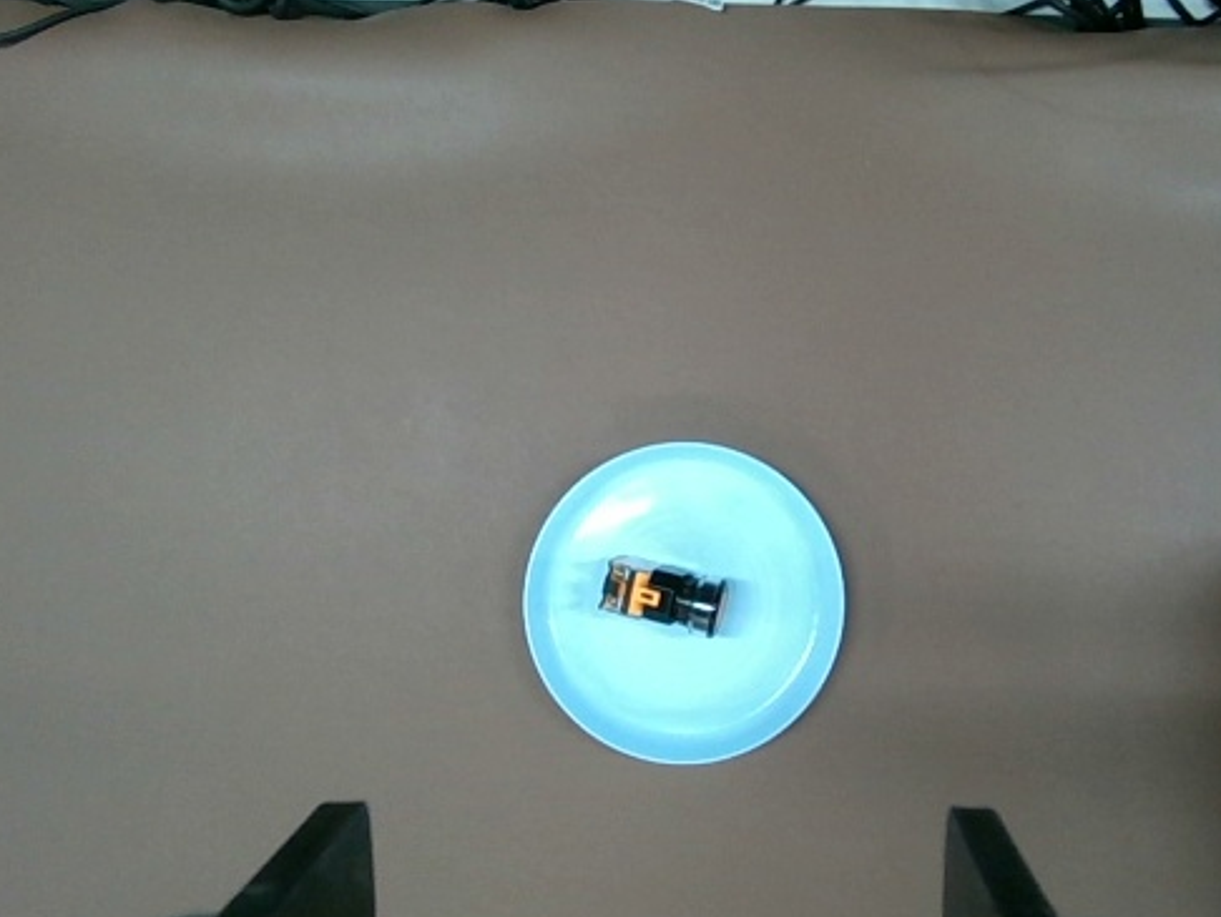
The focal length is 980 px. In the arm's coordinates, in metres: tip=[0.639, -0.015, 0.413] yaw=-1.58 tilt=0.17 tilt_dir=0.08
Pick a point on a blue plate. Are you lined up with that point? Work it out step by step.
Blue plate: at (669, 694)
Where the gripper would land: (715, 654)
Error right in the picture ≈ -0.028 m
Error up in the picture ≈ -0.023 m
Picture right, in the arm's axes = (cos(yaw), sin(yaw)) = (cos(-1.58), sin(-1.58)) = (-0.009, -1.000)
Picture up, in the arm's axes = (-sin(yaw), cos(yaw)) = (1.000, -0.009)
Move = error right · picture right + error up · picture up = -0.028 · (-0.009, -1.000) + (-0.023) · (1.000, -0.009) = (-0.023, 0.028) m
New position = tip + move = (0.639, -0.015) + (-0.023, 0.028) = (0.616, 0.013) m
Length of the move = √((-0.023)² + 0.028²) = 0.036 m
Lined up (within 0.02 m)? 0.036 ≥ 0.02, so no
